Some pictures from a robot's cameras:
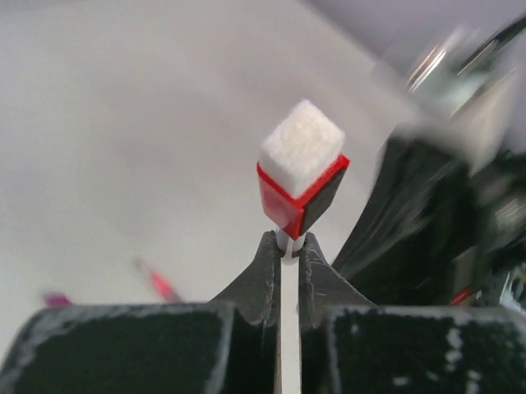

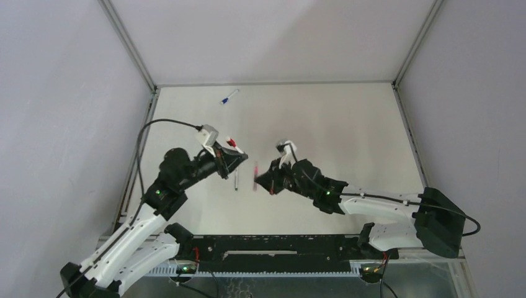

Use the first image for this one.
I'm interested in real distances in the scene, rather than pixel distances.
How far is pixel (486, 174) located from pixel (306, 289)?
Just about 14.0 cm.
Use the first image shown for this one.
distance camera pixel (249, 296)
8.1 cm from the camera.
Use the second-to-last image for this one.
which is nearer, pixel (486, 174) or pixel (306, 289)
Pixel (306, 289), I think.
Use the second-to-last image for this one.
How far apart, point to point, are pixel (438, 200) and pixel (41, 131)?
44.2 cm
